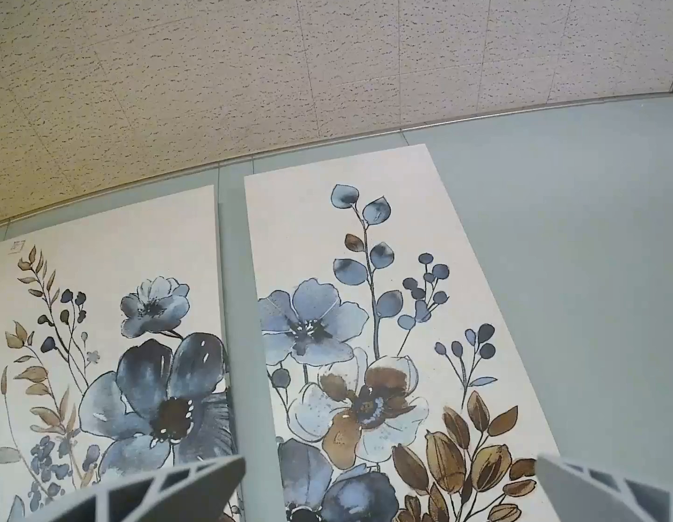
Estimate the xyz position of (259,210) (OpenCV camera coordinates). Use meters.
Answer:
(-0.236, -0.158, 1.437)

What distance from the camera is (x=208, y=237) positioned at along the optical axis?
55.01 inches

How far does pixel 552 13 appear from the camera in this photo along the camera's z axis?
4.870 feet

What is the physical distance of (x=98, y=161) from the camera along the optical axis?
1602 millimetres

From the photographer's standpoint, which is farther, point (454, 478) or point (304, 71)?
point (304, 71)

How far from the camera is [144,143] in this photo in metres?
1.60

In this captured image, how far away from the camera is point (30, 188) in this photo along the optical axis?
5.284 ft

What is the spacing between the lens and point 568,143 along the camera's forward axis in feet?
5.15

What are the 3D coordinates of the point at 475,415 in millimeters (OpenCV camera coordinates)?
(312, 342, 962)

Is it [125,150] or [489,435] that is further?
[125,150]

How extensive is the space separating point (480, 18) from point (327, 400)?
129.8cm

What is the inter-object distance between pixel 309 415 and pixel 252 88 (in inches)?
42.10

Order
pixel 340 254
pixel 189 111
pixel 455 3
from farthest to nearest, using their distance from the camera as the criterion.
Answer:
pixel 189 111 > pixel 455 3 > pixel 340 254

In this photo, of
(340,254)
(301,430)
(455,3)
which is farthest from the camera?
(455,3)

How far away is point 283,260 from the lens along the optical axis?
1.30 metres

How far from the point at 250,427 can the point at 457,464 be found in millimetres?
487

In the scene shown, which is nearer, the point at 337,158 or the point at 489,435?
the point at 489,435

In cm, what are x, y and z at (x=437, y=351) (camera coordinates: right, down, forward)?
(24.4, 21.5, 107.2)

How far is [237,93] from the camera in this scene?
5.049 ft

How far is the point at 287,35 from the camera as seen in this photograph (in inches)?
56.36

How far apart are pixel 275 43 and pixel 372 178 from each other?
0.51 m

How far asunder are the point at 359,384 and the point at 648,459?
0.69 meters

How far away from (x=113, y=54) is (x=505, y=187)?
126.3 centimetres
